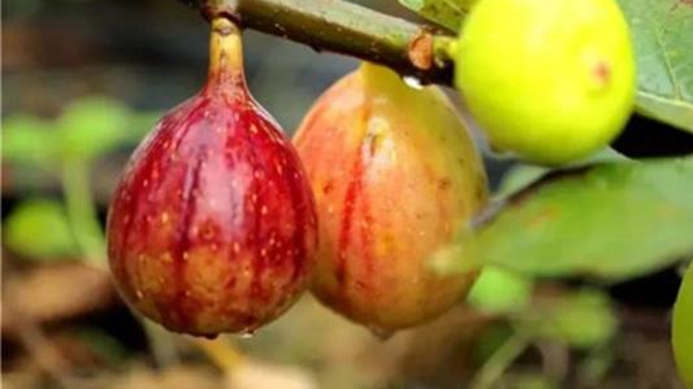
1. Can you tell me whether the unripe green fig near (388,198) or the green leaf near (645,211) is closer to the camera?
The green leaf.
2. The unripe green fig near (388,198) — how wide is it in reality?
41 millimetres.
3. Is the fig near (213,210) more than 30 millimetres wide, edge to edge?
Yep.
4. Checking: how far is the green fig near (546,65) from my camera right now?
486 millimetres.
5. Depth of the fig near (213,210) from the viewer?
557 millimetres.
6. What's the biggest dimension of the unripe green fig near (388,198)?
63 millimetres.
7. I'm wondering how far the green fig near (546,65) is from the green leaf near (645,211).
35 millimetres.
